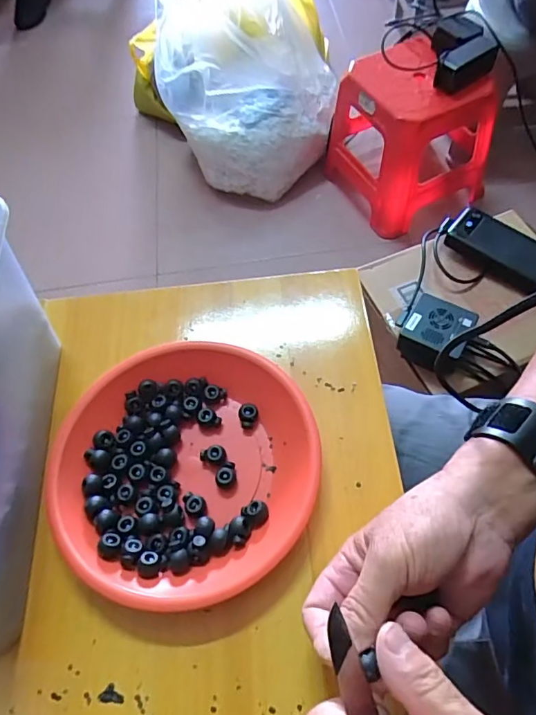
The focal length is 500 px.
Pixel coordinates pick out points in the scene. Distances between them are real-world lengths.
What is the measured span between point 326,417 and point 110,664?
225mm

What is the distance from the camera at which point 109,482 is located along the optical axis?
1.237 ft

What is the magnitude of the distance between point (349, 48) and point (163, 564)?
5.141 feet

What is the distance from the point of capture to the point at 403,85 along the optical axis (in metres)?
0.865

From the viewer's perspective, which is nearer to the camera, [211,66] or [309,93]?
[211,66]

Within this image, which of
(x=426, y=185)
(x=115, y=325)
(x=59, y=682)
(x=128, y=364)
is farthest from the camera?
(x=426, y=185)

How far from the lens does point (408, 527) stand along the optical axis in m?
0.266

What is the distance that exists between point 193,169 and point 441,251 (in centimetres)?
68.8

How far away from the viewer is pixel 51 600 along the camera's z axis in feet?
1.154

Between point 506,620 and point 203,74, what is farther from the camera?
point 203,74

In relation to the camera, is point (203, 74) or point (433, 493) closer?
point (433, 493)

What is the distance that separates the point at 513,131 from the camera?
3.372 feet

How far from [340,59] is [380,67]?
2.286 feet

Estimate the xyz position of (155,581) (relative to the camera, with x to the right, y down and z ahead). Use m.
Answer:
(-0.075, 0.150, 0.339)

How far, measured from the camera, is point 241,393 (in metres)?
0.410

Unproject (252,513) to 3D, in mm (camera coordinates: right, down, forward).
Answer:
(-10, 112, 357)

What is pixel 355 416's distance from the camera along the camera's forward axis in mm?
400

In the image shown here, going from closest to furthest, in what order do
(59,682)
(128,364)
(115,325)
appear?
(59,682) → (128,364) → (115,325)

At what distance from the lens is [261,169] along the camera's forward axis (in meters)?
1.054

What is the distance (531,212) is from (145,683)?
3.619 ft

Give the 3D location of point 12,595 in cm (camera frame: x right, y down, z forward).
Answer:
(-17.4, 16.3, 35.1)

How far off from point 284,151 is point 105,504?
878 mm

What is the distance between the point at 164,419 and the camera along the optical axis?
394 mm
